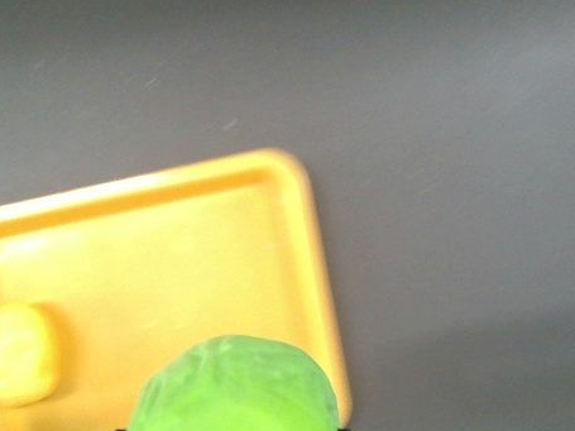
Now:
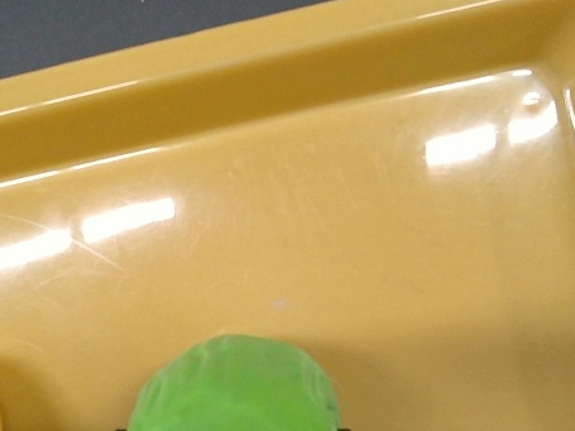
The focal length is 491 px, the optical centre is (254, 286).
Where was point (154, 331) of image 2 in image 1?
[103, 298]
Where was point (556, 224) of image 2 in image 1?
[267, 255]
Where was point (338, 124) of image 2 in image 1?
[178, 211]
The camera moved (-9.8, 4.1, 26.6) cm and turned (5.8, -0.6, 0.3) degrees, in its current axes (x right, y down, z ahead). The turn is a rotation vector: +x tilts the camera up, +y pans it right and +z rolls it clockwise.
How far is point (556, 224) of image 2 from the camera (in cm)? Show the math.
In image 1: (267, 255)
Lens distortion: small
Corrected for the turn = (267, 255) rotated by (-5.8, 0.6, -0.3) degrees = (272, 305)
Parallax in x = 272 - 556 = -284 px
Pixels from centre = 272 - 254 = 18 px
Depth = (focal length * move right - pixels from centre * move ahead) / parallax = (491 * (-9.8) - 18 * 26.6) / (-284) = (-4811.8 - 478.8) / (-284) = -5290.6 / (-284) = 18.6 cm
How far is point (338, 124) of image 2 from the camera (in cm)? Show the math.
In image 1: (178, 211)
Lens distortion: small
Corrected for the turn = (178, 211) rotated by (-5.8, 0.6, -0.3) degrees = (184, 262)
Parallax in x = 184 - 338 = -154 px
Pixels from centre = 184 - 254 = -70 px
Depth = (focal length * move right - pixels from centre * move ahead) / parallax = (491 * (-9.8) - (-70) * 26.6) / (-154) = (-4811.8 - (-1862)) / (-154) = -2949.8 / (-154) = 19.2 cm
